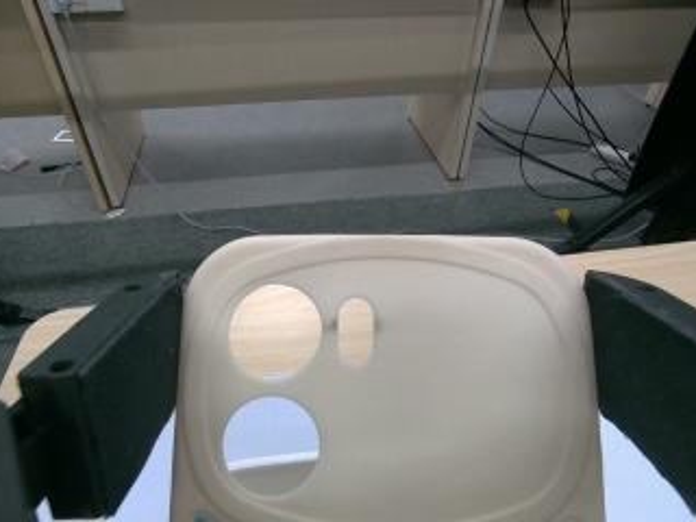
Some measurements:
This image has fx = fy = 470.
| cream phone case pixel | (446, 368) |
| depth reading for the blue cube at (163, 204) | Can't see any blue cube |
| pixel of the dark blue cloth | Can't see any dark blue cloth |
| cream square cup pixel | Can't see any cream square cup |
